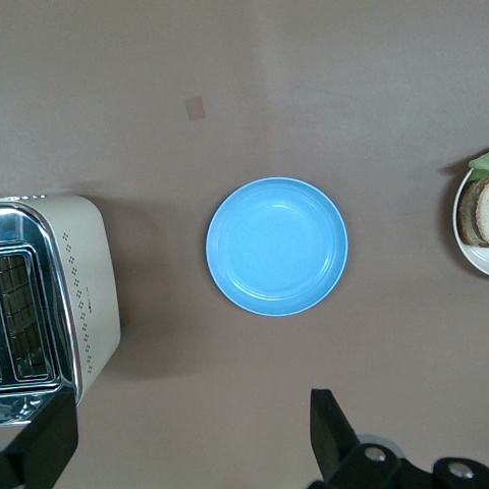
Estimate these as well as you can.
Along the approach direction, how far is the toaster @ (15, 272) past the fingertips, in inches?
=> ~10.4 inches
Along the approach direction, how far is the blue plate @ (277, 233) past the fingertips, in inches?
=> ~16.2 inches
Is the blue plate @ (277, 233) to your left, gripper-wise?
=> no
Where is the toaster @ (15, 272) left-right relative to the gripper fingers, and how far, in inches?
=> 8.4 inches left
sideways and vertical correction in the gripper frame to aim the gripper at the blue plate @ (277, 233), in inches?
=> 3.6 inches right; 1.9 inches up
